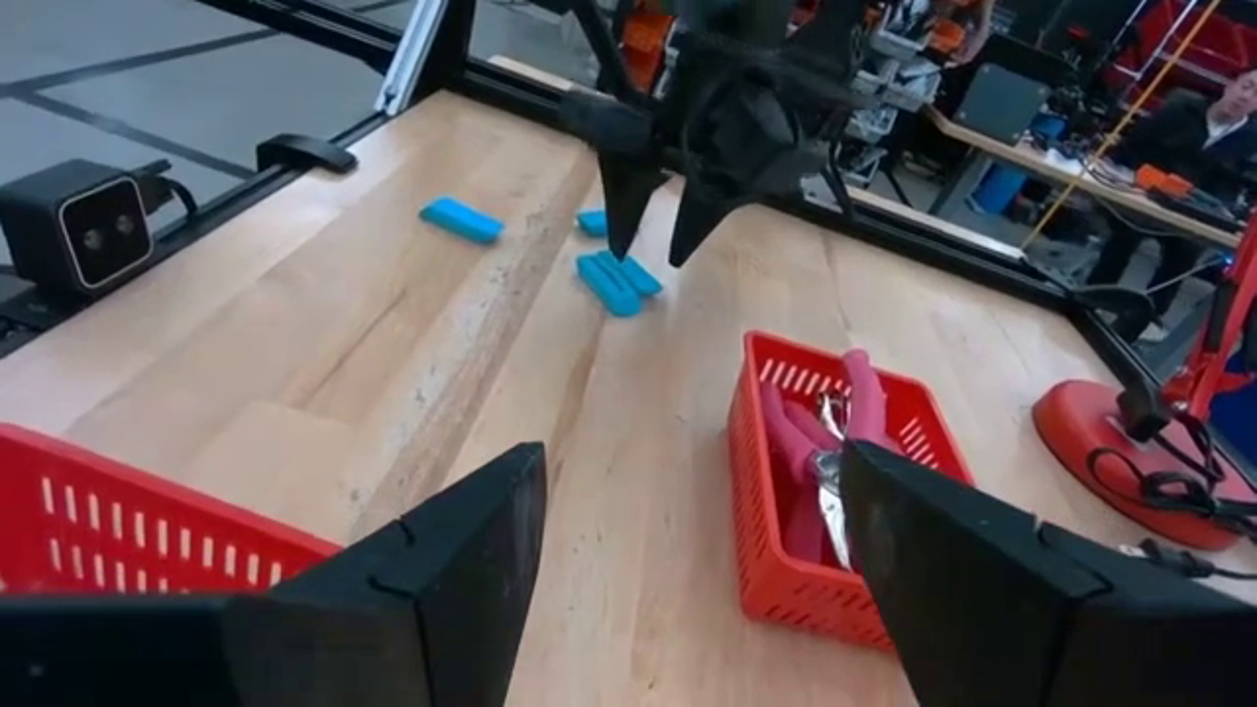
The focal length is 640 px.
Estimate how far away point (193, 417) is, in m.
0.26
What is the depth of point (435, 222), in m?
0.44
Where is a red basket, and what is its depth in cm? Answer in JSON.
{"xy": [806, 596], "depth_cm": 24.4}
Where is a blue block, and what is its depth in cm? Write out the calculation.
Pixel: (460, 218)
Opposite edges: (428, 204), (497, 237)
Span in pixels = sqrt((497 - 428)**2 + (237 - 204)**2) = 76 px
Physical span ~ 5.3 cm
Distance = focal length * physical span / span in pixels = 640 * 5.3 / 76 = 44.6 cm
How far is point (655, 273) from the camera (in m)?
0.48
